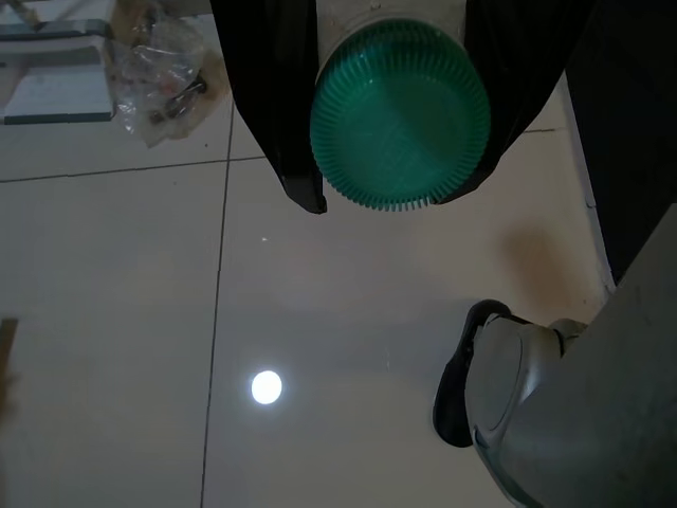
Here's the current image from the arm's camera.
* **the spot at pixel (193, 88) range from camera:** 601 millimeters
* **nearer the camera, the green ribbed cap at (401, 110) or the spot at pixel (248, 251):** The green ribbed cap at (401, 110)
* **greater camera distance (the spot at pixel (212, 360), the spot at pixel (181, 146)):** The spot at pixel (181, 146)
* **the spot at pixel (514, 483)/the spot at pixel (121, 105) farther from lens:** The spot at pixel (121, 105)
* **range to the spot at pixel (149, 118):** 614 millimeters
